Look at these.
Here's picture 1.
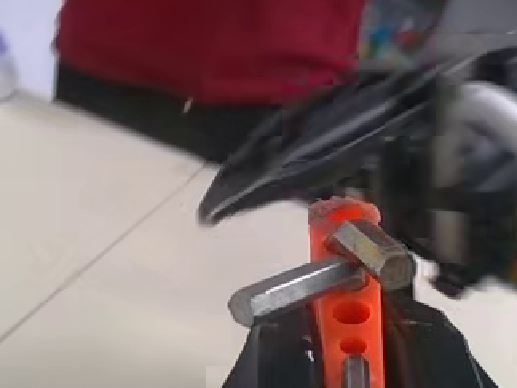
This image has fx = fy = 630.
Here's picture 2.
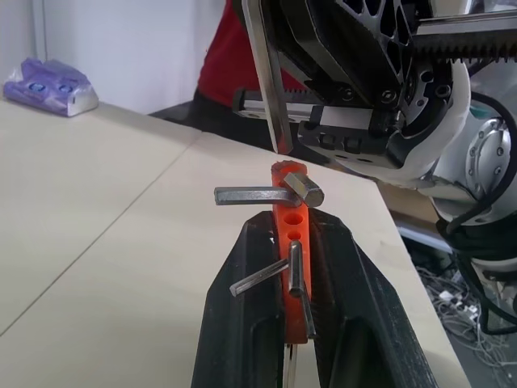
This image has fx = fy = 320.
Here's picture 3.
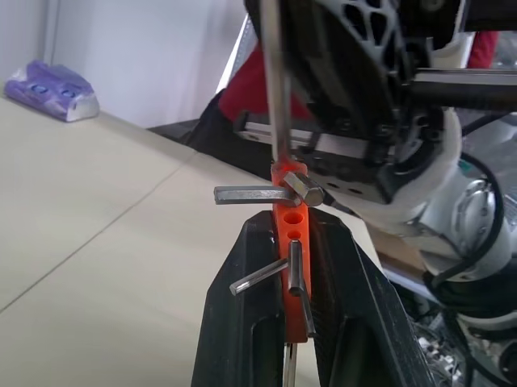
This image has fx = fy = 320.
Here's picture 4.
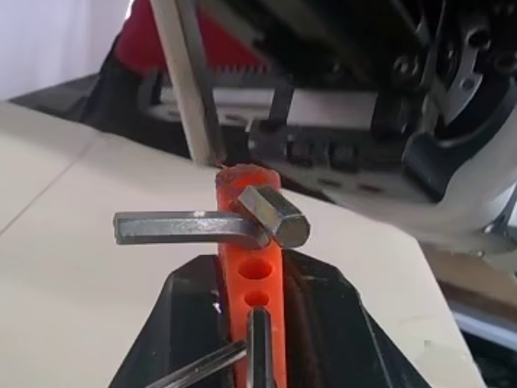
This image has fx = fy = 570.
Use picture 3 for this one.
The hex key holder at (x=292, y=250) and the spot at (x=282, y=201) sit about 0.013 meters from each other.
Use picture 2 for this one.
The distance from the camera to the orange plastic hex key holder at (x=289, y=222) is 0.080 meters.
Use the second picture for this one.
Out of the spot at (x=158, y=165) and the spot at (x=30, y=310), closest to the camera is the spot at (x=30, y=310).
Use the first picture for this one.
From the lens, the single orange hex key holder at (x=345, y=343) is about 0.076 meters away.
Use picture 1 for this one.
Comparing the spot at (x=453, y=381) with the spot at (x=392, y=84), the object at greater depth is the spot at (x=392, y=84).
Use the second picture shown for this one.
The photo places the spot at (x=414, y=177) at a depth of 0.170 meters.
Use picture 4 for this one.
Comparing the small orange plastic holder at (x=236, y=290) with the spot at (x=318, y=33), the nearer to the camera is the small orange plastic holder at (x=236, y=290).
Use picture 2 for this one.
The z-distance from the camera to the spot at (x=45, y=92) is 0.535 meters.
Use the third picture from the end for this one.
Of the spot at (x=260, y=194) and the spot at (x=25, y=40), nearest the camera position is the spot at (x=260, y=194).
